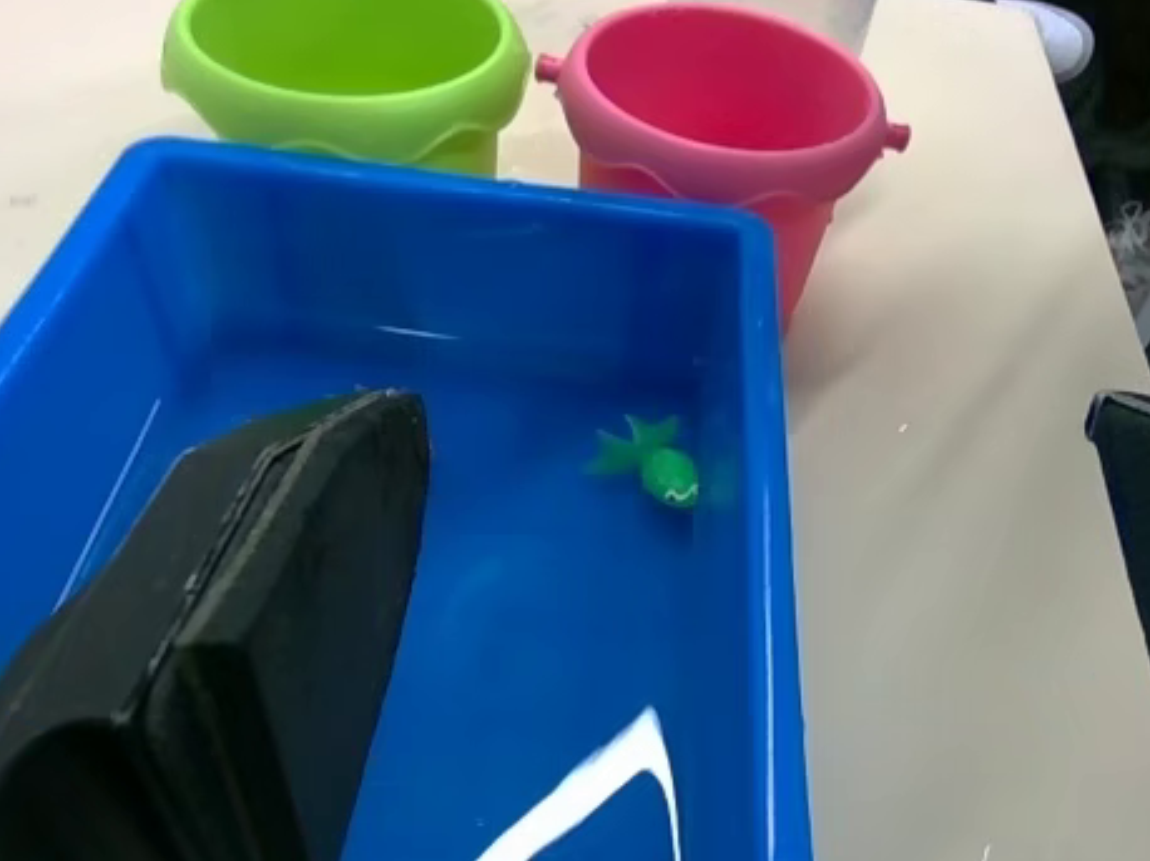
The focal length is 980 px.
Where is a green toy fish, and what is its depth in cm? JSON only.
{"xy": [669, 473], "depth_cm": 30.4}
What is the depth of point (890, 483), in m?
0.338
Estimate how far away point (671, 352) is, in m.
0.321
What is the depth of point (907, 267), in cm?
43.5
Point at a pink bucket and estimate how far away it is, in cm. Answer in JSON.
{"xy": [711, 104], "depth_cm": 38.6}
